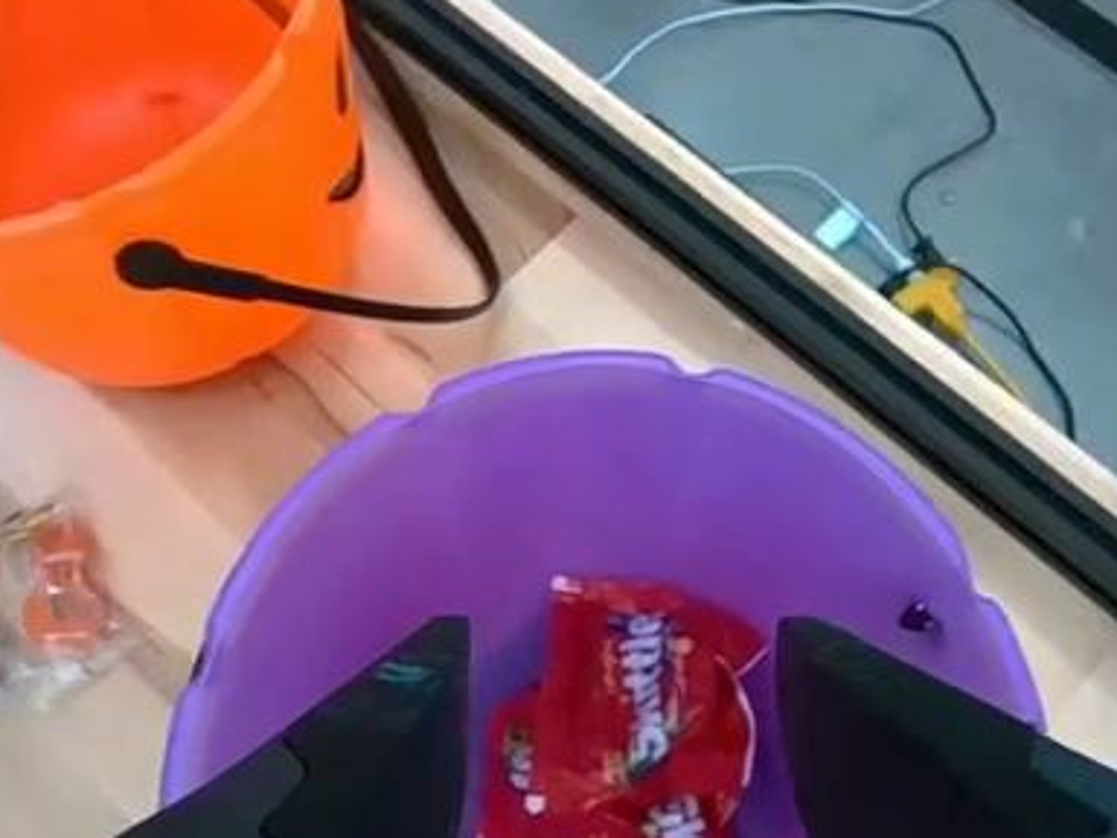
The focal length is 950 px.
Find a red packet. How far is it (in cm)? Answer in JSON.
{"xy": [641, 711], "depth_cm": 27.3}
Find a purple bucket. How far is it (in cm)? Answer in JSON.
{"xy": [597, 464], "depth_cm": 24.1}
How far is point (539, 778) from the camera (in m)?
0.28
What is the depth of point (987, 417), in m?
0.32
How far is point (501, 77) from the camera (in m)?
0.36
